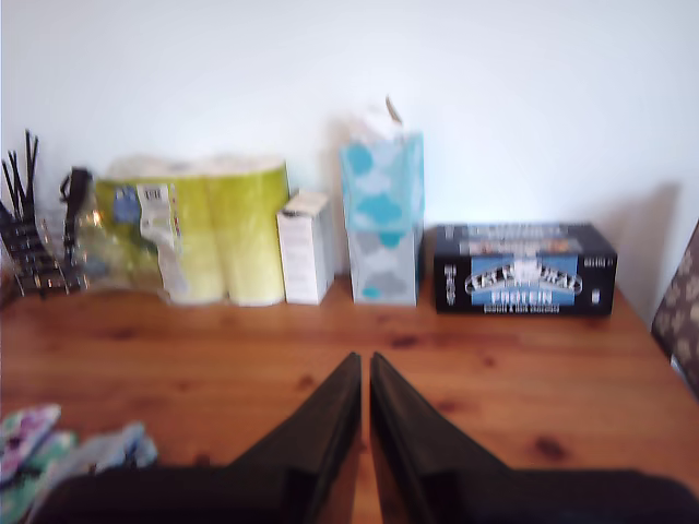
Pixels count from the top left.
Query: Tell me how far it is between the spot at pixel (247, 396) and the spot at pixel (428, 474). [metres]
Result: Roughly 0.517 metres
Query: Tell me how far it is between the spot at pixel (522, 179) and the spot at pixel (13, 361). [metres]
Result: Roughly 0.757 metres
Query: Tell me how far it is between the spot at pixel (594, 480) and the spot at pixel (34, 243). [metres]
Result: Roughly 1.000 metres
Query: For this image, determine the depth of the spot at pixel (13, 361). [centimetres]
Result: Roughly 66.4 centimetres
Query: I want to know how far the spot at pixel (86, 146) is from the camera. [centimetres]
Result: Roughly 84.3 centimetres
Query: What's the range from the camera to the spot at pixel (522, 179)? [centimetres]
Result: Roughly 74.0 centimetres
